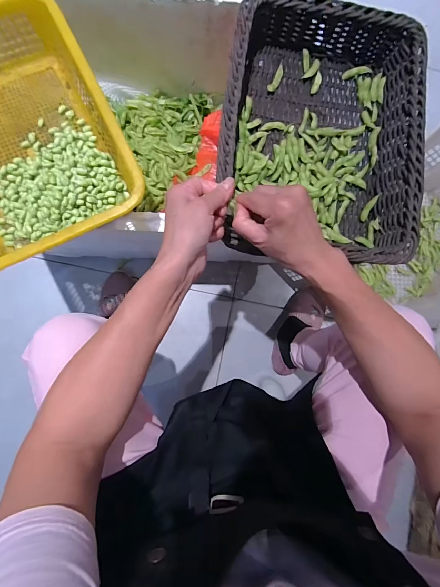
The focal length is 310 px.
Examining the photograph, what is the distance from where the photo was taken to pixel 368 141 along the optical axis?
536mm

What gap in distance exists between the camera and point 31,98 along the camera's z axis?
50.3cm

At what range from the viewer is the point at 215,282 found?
83.4 cm

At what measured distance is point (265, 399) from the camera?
1.920 feet

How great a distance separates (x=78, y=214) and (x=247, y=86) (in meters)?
0.354

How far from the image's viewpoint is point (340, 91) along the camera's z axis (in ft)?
1.783

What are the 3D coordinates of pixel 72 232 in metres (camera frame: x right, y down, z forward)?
(-0.194, -0.079, 0.407)

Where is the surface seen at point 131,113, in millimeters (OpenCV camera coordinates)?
(-212, -427, 736)

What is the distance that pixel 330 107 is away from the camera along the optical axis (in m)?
0.541

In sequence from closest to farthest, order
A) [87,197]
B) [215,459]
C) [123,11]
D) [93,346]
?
[93,346] → [215,459] → [87,197] → [123,11]

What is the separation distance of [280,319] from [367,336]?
0.505 meters

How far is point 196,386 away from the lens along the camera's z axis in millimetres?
799

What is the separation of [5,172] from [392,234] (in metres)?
0.609

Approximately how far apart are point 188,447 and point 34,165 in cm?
48.0

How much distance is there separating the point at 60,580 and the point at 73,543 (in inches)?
0.97

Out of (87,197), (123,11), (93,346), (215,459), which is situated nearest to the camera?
(93,346)

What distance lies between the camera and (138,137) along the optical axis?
728 millimetres

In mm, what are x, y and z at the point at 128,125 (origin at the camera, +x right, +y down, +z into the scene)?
(-221, -404, 742)

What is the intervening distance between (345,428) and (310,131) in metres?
0.468

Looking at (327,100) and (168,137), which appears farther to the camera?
(168,137)

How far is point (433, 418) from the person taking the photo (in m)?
0.312

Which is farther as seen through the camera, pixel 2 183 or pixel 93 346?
pixel 2 183

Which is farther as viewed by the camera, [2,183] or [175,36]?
[175,36]
